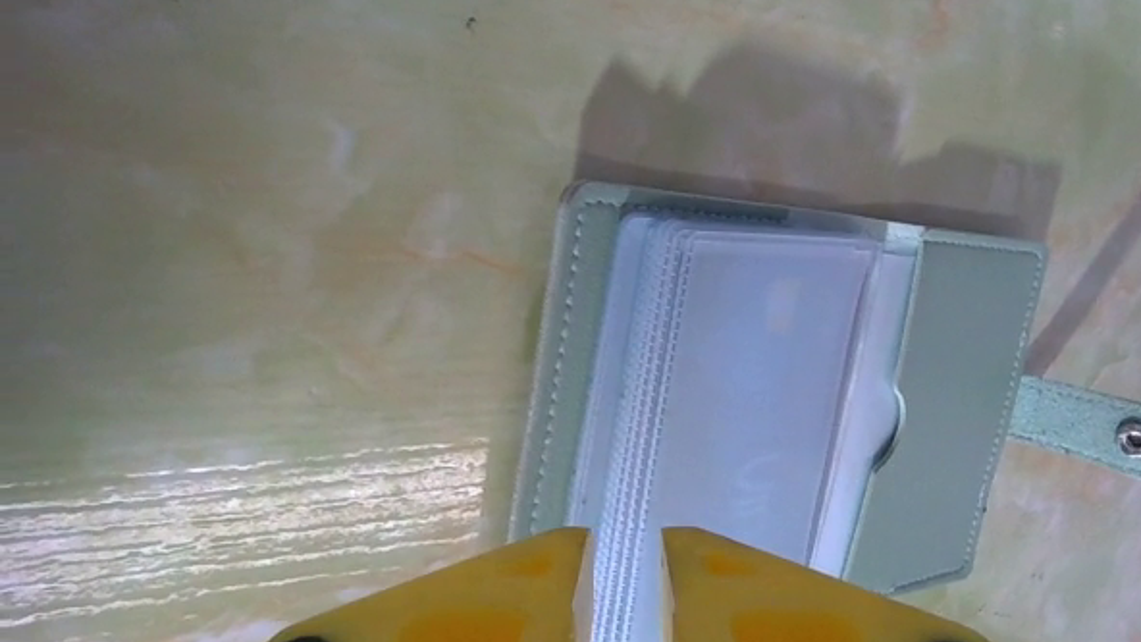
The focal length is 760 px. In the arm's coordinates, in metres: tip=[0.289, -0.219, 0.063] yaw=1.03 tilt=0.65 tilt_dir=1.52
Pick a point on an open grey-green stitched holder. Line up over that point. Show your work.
Open grey-green stitched holder: at (974, 400)
Where the gripper would land: (472, 393)
Offset right in the image ≈ 0.143 m
Offset up in the image ≈ -0.028 m
Image right, in the arm's axes = (cos(yaw), sin(yaw)) = (cos(1.03), sin(1.03)) = (0.515, 0.857)
Image up, in the arm's axes = (-sin(yaw), cos(yaw)) = (-0.857, 0.515)
Move = offset right · image right + offset up · image up = 0.143 · (0.515, 0.857) + (-0.028) · (-0.857, 0.515) = (0.098, 0.108) m
New position = tip + move = (0.289, -0.219) + (0.098, 0.108) = (0.387, -0.111) m
Length of the move = √(0.098² + 0.108²) = 0.146 m
Lined up before the move (within 0.02 m)? 0.146 ≥ 0.02, so no
